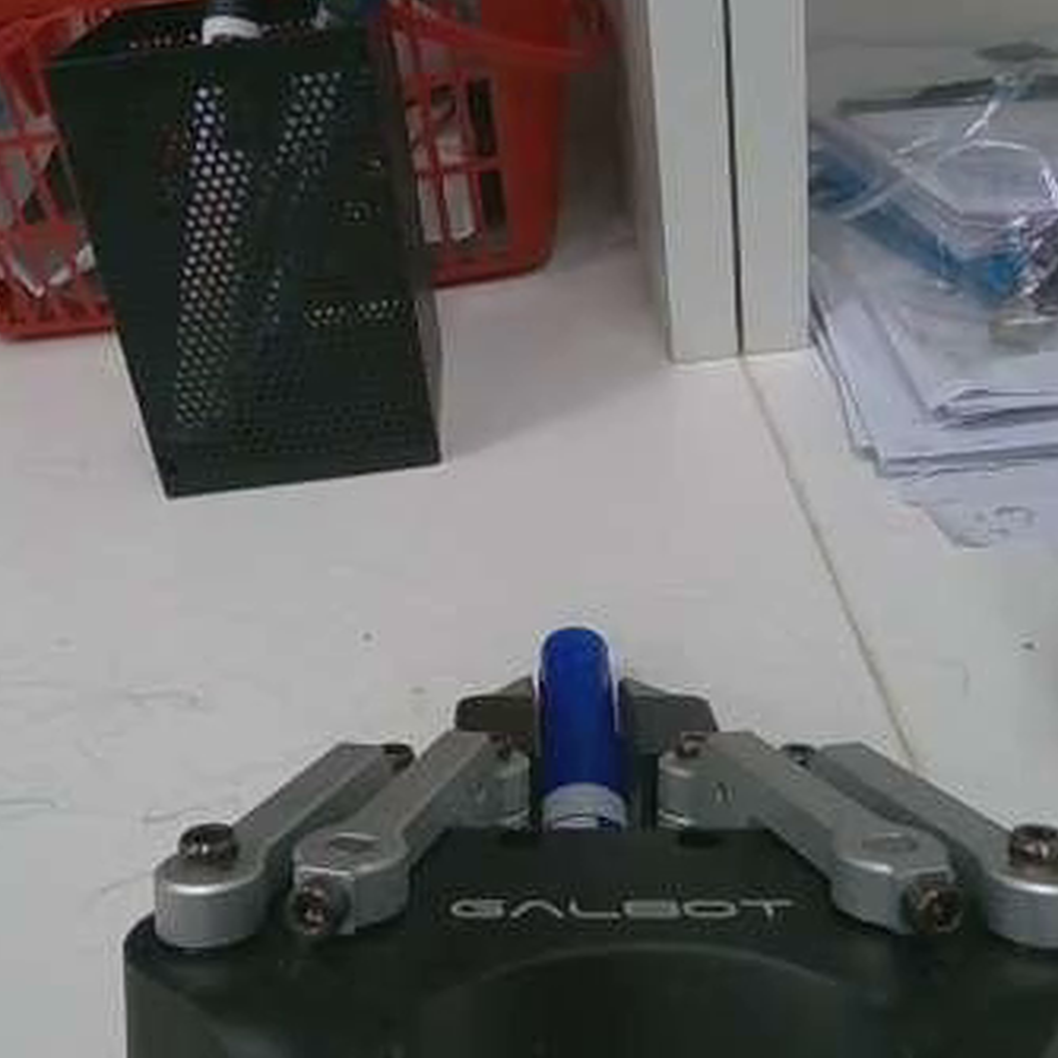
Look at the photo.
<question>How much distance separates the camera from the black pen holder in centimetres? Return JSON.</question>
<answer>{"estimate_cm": 27.8}</answer>
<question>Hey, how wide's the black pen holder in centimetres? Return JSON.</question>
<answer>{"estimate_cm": 7.5}</answer>
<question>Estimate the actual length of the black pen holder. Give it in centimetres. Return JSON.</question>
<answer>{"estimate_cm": 10.7}</answer>
